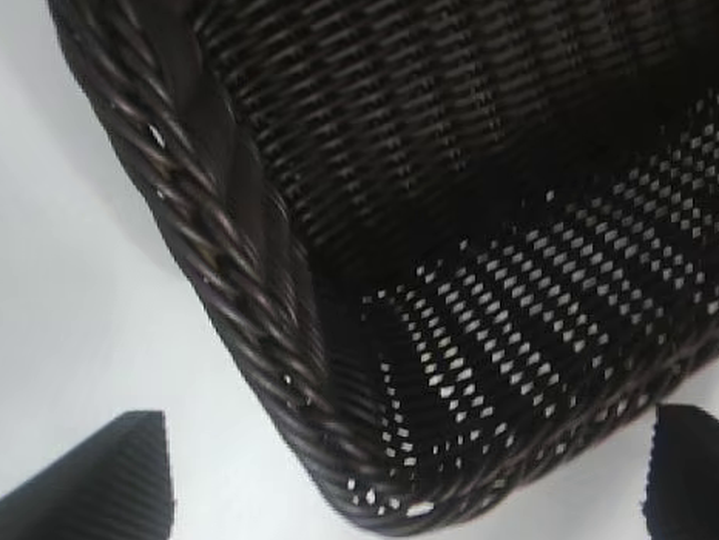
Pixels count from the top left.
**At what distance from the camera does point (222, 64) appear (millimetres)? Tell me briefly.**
The range from the camera to point (222, 64) is 279mm.

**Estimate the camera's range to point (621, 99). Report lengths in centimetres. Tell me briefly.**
From the viewpoint of this photo, point (621, 99) is 34.0cm away.

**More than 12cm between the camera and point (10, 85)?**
Yes.

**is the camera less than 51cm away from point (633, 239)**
Yes.

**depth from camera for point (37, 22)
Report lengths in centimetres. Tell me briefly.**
In camera coordinates, point (37, 22) has a depth of 26.6cm.

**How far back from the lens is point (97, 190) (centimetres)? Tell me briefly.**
Measured from the camera, point (97, 190) is 28.4cm away.

